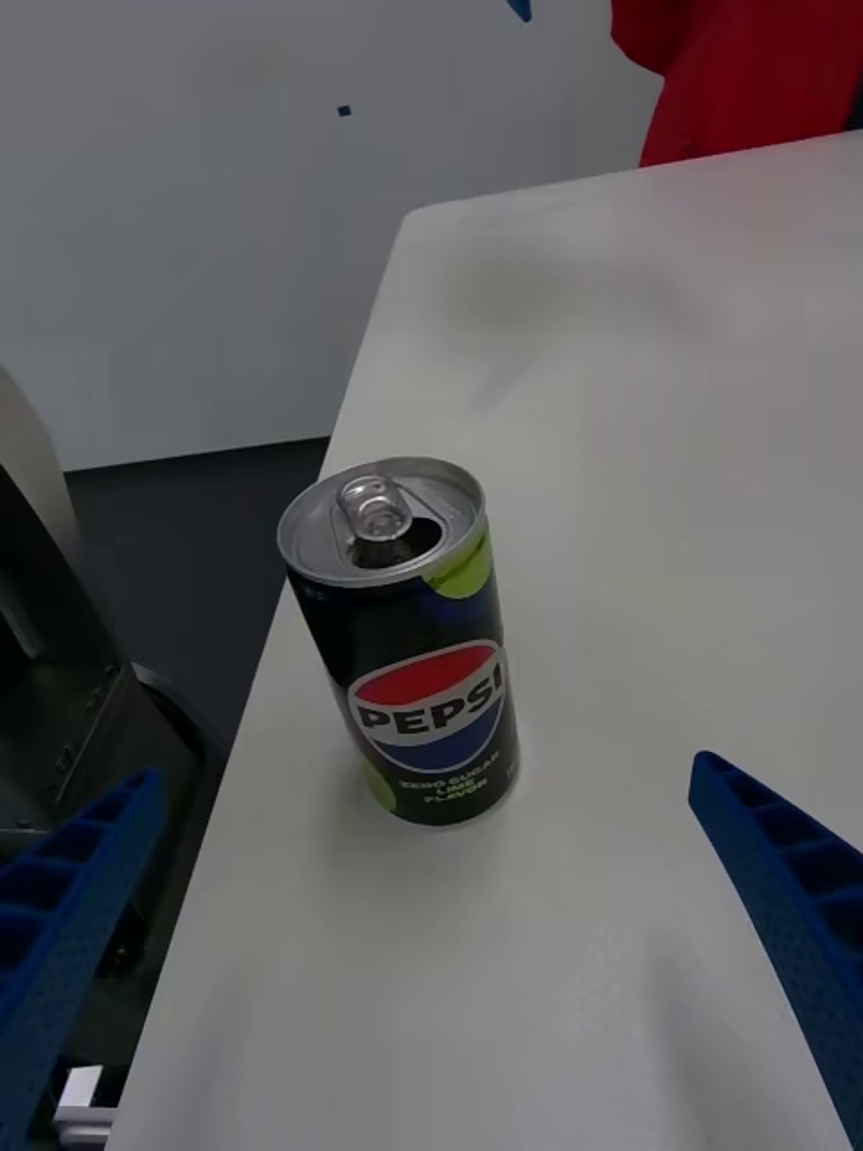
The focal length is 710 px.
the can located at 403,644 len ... 0.110m
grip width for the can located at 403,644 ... 0.046m
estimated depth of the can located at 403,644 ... 0.168m
